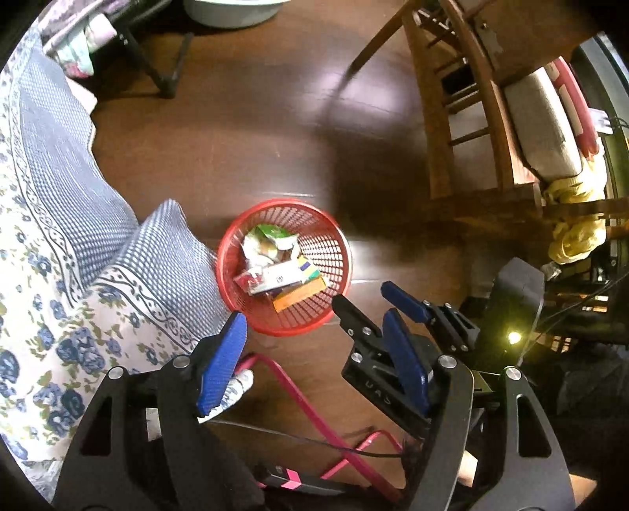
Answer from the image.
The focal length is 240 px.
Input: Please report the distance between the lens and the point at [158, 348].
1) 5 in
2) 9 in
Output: 1)
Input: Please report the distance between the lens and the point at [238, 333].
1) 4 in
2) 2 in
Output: 1)
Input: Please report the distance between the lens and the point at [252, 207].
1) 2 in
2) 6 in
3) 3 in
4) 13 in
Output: 4)
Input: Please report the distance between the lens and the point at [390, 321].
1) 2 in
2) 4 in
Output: 2)
